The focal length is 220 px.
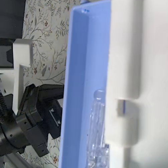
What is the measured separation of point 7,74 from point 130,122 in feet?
0.844

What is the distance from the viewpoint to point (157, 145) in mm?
77

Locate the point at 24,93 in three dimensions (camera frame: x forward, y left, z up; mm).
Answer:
(344, 82, -13)

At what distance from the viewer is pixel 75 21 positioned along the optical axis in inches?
10.78

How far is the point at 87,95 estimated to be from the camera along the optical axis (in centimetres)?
28.6

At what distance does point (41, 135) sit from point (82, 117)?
0.189 ft

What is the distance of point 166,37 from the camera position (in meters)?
0.074

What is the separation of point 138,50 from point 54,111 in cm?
26.5

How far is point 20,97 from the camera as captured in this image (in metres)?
0.325

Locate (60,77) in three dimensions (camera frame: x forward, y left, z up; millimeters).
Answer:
(554, 51, 16)

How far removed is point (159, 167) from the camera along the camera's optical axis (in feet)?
0.253

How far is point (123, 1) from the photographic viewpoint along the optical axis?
80 millimetres

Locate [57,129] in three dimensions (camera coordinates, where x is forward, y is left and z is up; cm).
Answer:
(33.4, 3.5, -6.0)

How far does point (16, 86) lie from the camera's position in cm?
31.3

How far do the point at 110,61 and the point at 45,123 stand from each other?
255 mm

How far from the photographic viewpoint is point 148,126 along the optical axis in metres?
0.079

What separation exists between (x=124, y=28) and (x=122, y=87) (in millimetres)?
20
